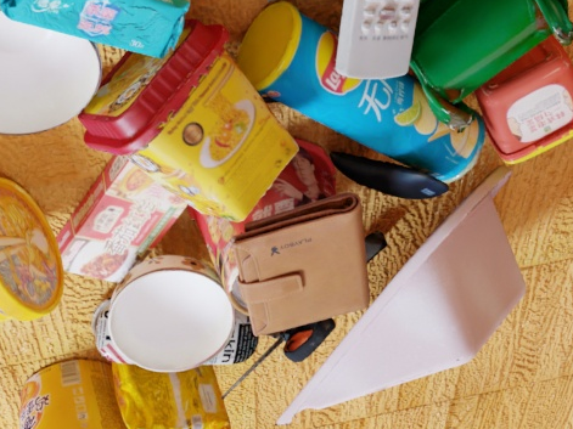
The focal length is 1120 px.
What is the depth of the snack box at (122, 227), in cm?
96.9
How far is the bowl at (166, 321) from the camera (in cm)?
101.0
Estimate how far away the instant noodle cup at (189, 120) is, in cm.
81.4
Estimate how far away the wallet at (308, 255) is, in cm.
90.1
